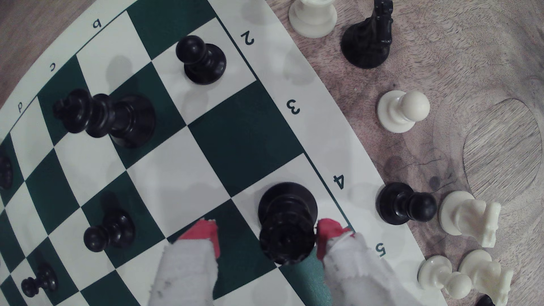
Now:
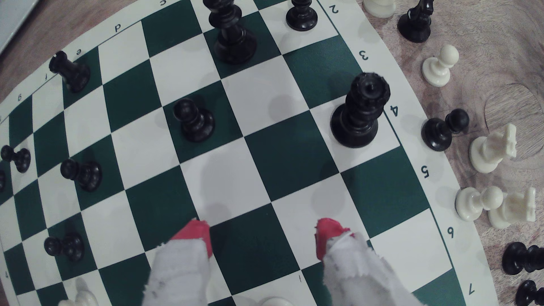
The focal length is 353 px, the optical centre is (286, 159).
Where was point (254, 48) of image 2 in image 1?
[154, 124]
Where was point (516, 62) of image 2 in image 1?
[509, 66]
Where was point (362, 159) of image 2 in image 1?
hidden
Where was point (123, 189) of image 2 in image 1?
[79, 291]
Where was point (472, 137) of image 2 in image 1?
[443, 193]
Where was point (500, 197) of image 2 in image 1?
[467, 289]
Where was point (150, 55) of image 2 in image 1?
[55, 143]
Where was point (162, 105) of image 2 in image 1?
[81, 205]
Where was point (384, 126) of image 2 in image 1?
[326, 204]
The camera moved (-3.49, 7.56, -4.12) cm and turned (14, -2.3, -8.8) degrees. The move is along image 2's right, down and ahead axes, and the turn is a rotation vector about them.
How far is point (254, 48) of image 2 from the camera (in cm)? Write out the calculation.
Match in image 1: (154, 124)
Lens distortion: too large to triangulate
Estimated depth: about 19.1 cm
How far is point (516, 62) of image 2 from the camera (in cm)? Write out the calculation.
Match in image 1: (509, 66)
Lens distortion: too large to triangulate
Estimated depth: about 18.9 cm
